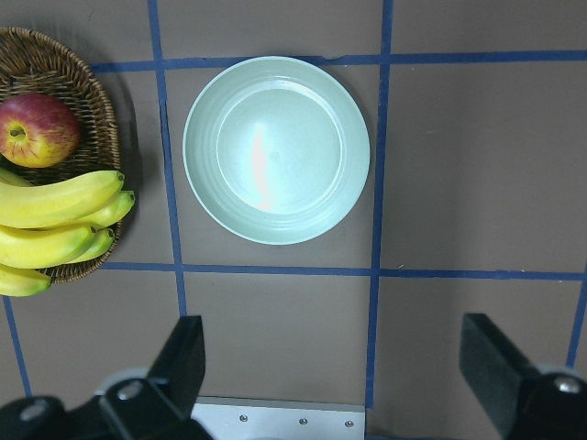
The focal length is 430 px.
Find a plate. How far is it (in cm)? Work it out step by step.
Location: (276, 137)
Edges: (182, 150), (369, 150)
Size in pixels = 369 − 182 = 187 px
Actual size ≈ 19.8 cm
Depth = focal length × actual size ÷ size in pixels = 430 × 19.8 ÷ 187 = 45.5 cm
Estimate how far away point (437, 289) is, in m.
0.506
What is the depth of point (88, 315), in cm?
56.2
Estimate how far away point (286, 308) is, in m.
0.532
